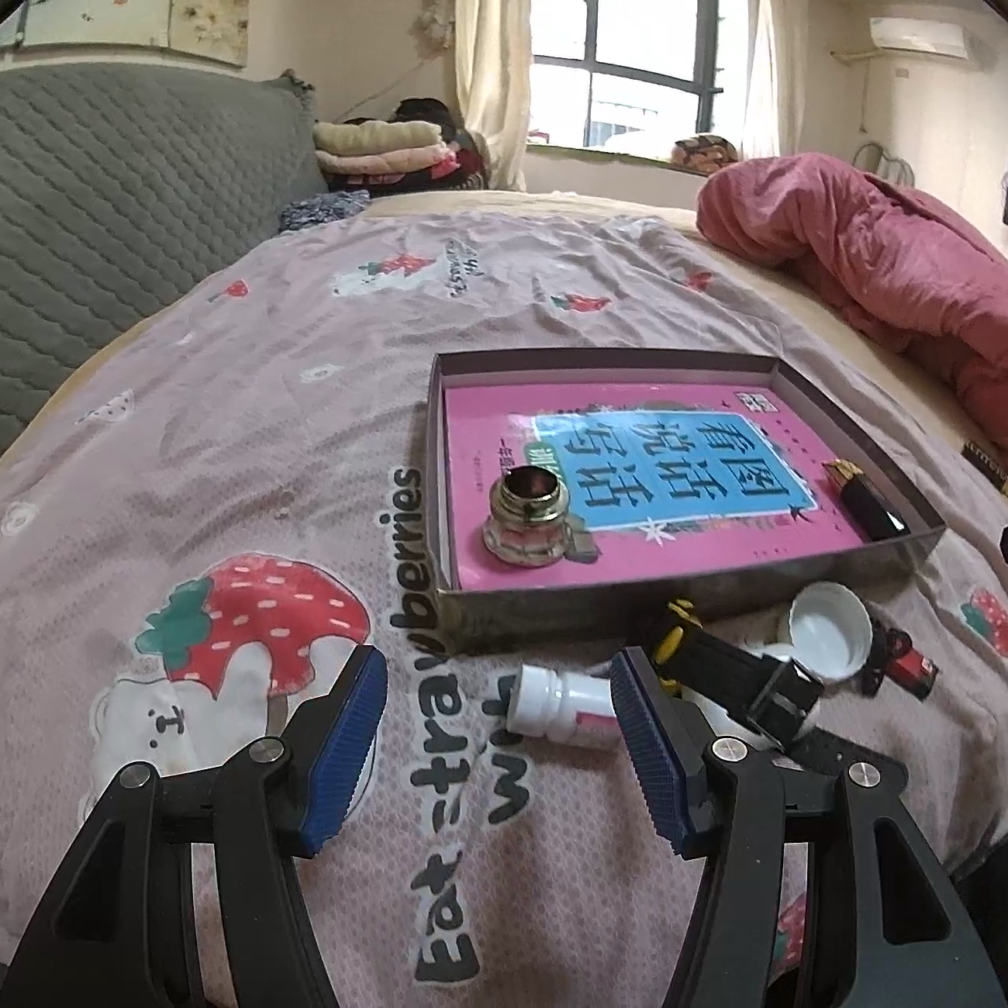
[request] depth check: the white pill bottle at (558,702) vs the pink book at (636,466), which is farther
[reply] The pink book, it's more distant.
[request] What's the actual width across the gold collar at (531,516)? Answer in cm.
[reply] Maybe 3.6 cm.
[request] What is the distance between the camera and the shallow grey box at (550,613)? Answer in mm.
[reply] Roughly 187 mm.
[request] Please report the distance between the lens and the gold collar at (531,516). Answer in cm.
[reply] 21.2 cm.
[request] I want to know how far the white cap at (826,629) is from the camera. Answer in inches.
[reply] Somewhere near 7.8 in.
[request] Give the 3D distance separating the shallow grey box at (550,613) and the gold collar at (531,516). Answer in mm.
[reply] approx 47 mm
